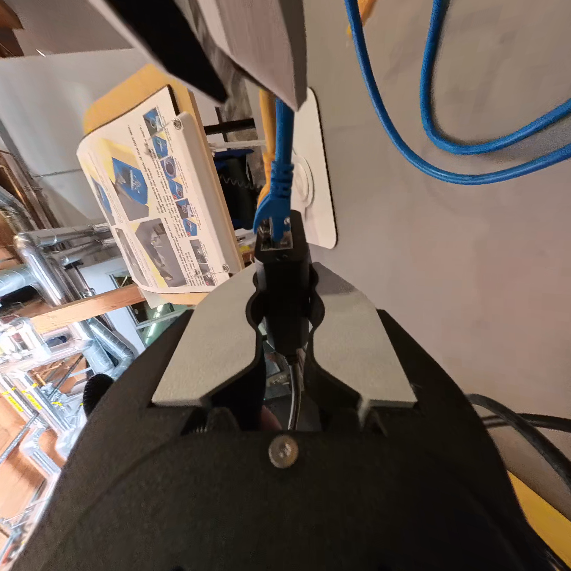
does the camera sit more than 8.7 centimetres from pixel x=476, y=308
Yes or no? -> Yes.
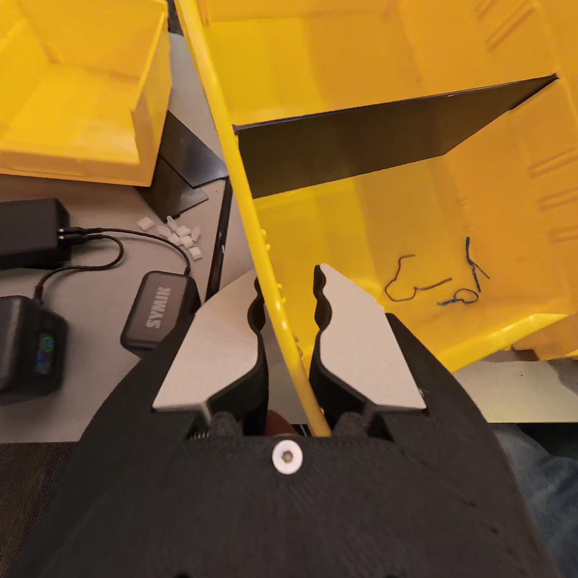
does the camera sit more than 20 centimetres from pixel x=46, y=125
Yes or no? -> Yes.
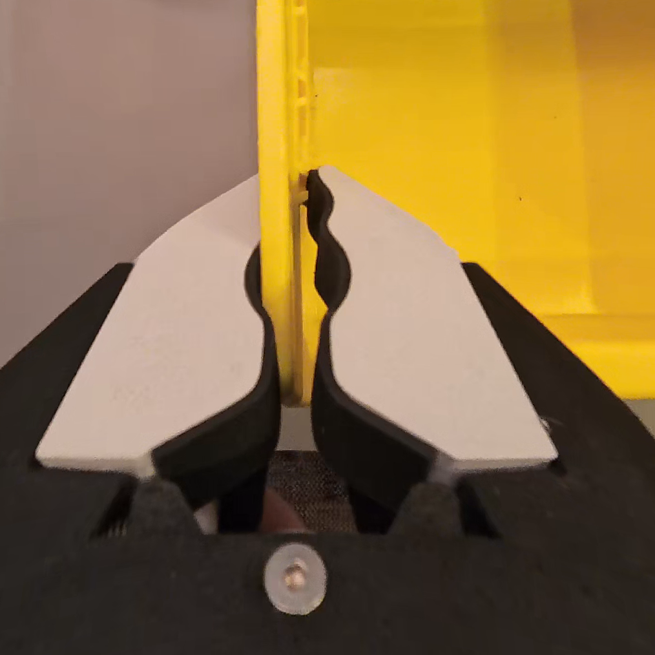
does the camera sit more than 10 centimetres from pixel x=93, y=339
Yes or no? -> No.
